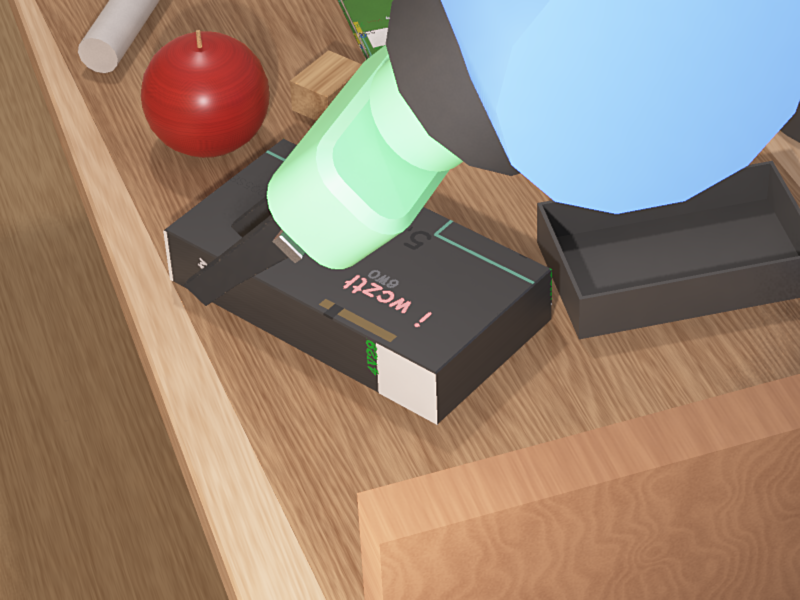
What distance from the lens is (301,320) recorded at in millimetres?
1166

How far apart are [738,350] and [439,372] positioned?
0.529ft

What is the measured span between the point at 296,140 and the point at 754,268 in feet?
0.929

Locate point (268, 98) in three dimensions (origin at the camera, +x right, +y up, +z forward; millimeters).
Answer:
(-73, 112, 1288)

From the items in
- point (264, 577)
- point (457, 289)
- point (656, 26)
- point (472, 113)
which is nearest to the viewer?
point (656, 26)

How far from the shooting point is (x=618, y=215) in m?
1.237

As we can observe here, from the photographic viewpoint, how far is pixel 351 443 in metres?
1.133

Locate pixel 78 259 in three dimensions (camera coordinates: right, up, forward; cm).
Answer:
(-34.1, 4.3, 246.2)

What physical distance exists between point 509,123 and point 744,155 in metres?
0.088

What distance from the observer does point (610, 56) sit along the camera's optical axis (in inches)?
28.97

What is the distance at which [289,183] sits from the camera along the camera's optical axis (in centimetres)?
85.6

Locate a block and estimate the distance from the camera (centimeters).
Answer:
(321, 84), 131.3 centimeters

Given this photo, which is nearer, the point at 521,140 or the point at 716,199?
the point at 521,140

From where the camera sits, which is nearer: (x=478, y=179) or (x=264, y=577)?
(x=264, y=577)

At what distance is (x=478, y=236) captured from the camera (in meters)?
1.189

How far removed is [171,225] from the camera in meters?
1.204

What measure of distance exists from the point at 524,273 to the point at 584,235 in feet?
0.268

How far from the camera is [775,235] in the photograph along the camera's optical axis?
1.231m
